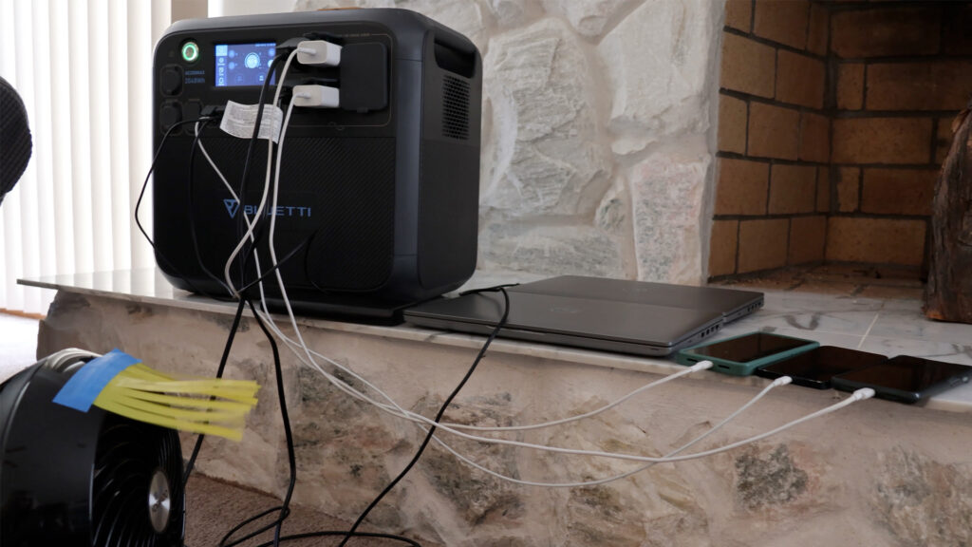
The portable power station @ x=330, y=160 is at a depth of 142 cm.
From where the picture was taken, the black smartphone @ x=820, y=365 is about 124 cm away.
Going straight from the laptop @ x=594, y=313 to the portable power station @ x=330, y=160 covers 36 cm.
